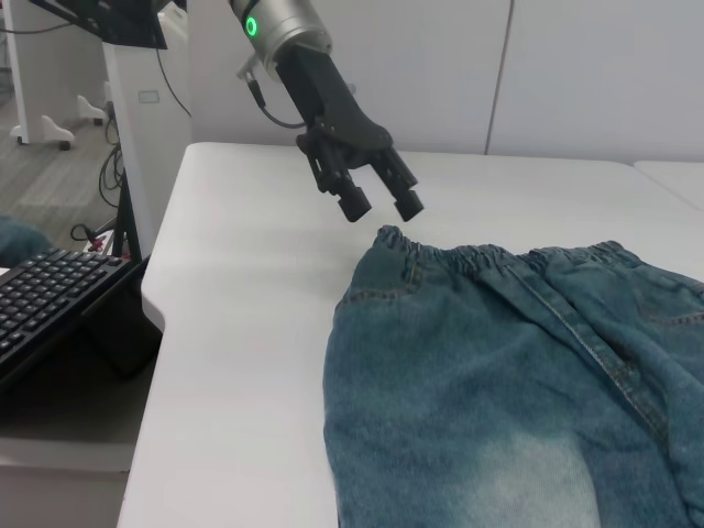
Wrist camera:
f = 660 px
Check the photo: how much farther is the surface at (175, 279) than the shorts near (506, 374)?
Approximately 83 mm.
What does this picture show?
A robot arm with a black two-fingered gripper reaches over a white table where a blue denim garment with an elastic waistband is lying, with a black keyboard off to the left.
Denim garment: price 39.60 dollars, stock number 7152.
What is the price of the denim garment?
39.60 dollars
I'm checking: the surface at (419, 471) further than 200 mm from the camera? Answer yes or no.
yes
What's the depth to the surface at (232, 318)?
It's about 473 mm away.
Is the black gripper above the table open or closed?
Open
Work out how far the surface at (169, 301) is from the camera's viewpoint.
487 mm.
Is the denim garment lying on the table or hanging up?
Lying on the table
